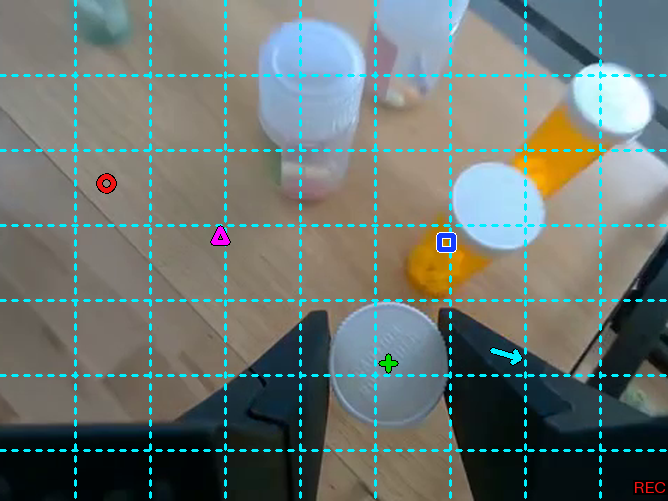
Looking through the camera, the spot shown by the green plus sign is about 0.094 m away.
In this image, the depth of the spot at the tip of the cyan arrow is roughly 0.077 m.
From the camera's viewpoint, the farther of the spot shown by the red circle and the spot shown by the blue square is the spot shown by the red circle.
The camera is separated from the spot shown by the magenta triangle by 0.175 m.
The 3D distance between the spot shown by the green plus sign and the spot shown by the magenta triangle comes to 0.102 m.
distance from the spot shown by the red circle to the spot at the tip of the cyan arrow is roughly 0.163 m
